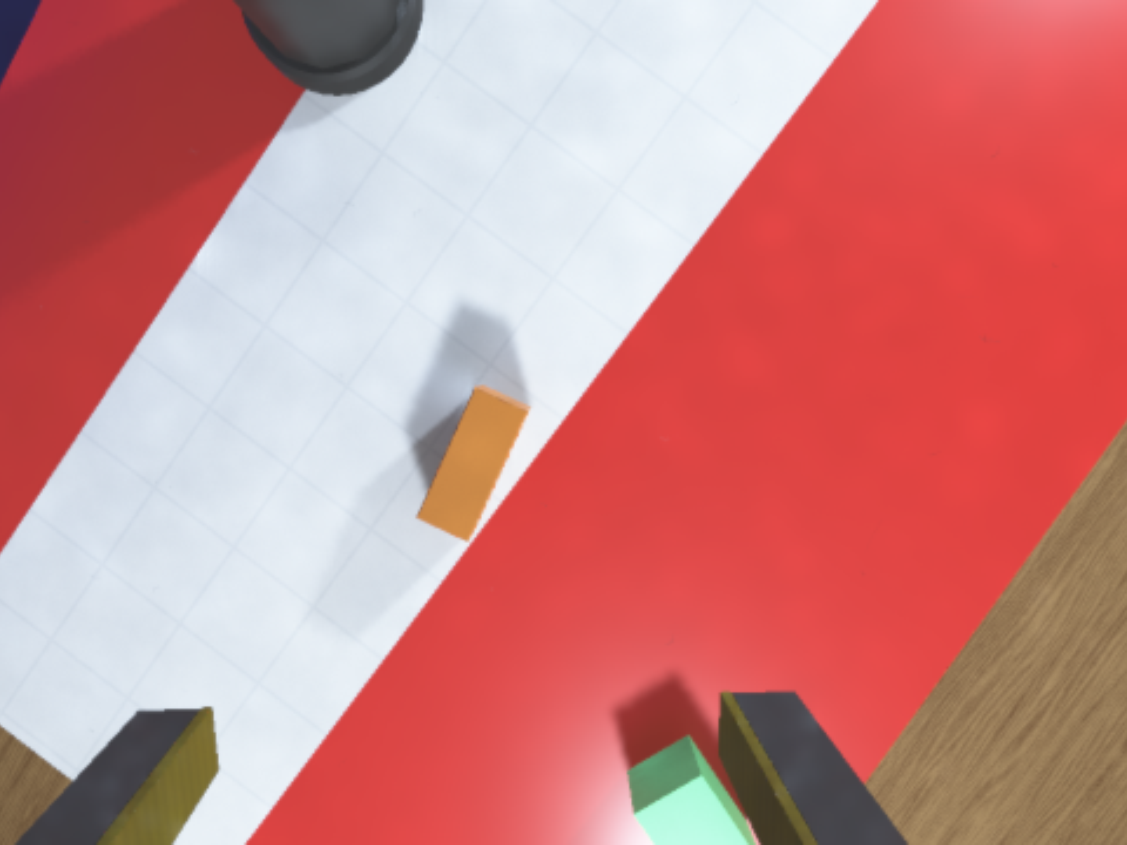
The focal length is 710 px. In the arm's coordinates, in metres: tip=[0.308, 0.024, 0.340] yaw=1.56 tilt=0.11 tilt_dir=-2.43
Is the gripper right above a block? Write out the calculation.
Block: pixel (473, 461)
Spot straight below the gripper: (533, 485)
Offset right in the image ≈ -0.026 m
Offset up in the image ≈ 0.019 m
Image right, in the arm's axes = (cos(yaw), sin(yaw)) = (cos(1.56), sin(1.56)) = (0.011, 1.000)
Image up, in the arm's axes = (-sin(yaw), cos(yaw)) = (-1.000, 0.011)
Move = offset right × image right + offset up × image up = -0.026 × (0.011, 1.000) + 0.019 × (-1.000, 0.011) = (-0.019, -0.026) m
Goal = tip + move = (0.308, 0.024) + (-0.019, -0.026) = (0.289, -0.002) m
Length of the move = √((-0.019)² + (-0.026)²) = 0.032 m
Lined up (within 0.02 m)? 0.032 ≥ 0.02, so no
